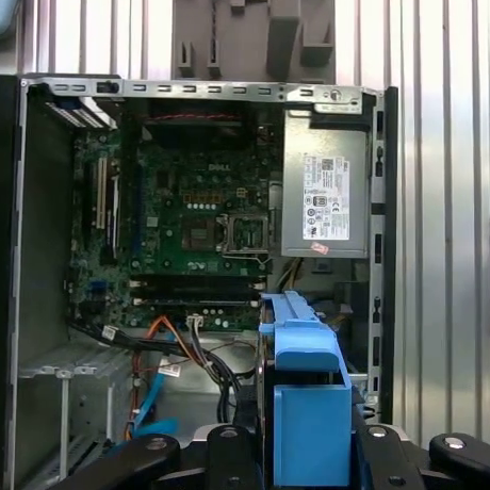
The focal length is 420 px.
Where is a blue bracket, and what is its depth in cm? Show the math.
Pixel: (311, 413)
Opposite edges: (274, 392), (350, 386)
Size in the image = √((350 − 274)² + (392 − 386)²) = 76 px
Actual size ≈ 2.1 cm
Depth = focal length × actual size ÷ size in the image = 420 × 2.1 ÷ 76 = 11.6 cm
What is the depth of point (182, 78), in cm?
54.0
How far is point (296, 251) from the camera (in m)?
0.387
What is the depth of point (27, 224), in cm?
38.6
